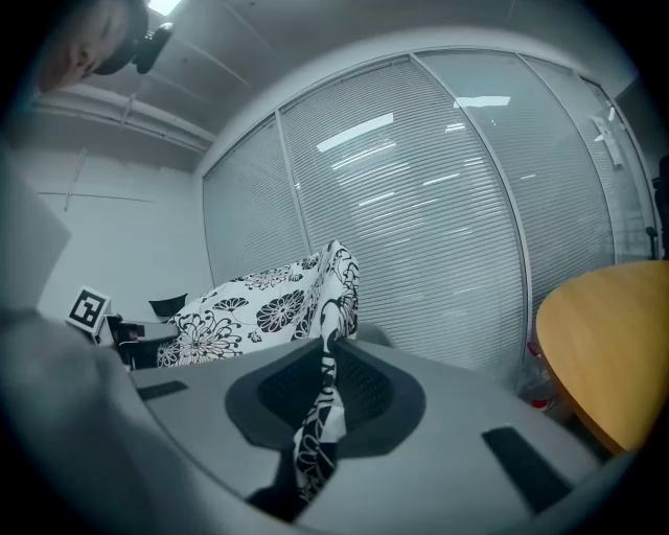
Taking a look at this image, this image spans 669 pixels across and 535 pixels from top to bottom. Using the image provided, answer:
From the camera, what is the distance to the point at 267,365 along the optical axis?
63 mm

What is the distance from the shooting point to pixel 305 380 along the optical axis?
78 millimetres

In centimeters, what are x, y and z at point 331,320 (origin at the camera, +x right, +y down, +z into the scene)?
(-0.1, 4.0, 10.4)

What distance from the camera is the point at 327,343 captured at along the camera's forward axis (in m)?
0.097

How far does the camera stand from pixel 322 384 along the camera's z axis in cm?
9.2

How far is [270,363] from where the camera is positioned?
0.065 m

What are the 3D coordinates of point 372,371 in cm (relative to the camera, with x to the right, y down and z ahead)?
(1.8, 5.2, 6.5)

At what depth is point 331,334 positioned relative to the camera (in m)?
0.100

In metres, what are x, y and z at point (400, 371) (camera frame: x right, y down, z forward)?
(0.030, 0.049, 0.059)

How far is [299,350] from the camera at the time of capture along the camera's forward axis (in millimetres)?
82

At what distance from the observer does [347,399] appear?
82mm

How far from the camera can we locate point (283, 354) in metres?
0.075
